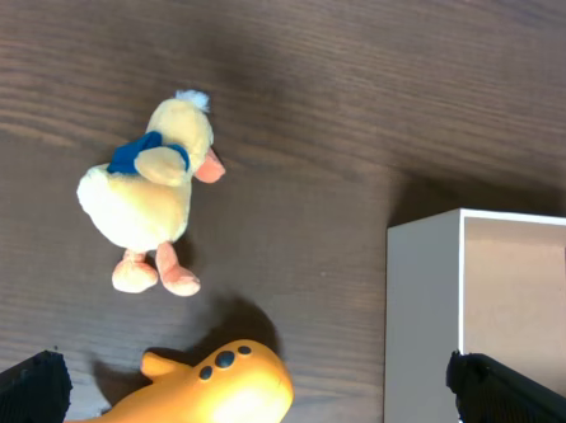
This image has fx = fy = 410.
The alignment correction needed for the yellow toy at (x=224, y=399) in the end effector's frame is 0.8 inches left and 5.5 inches down.
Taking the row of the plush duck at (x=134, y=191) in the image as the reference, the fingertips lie below it.
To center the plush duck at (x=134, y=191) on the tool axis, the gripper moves 3.1 inches left and 0.9 inches down.
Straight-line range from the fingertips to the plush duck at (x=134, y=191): 7.9 inches.
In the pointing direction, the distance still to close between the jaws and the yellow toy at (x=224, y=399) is 4.6 inches.
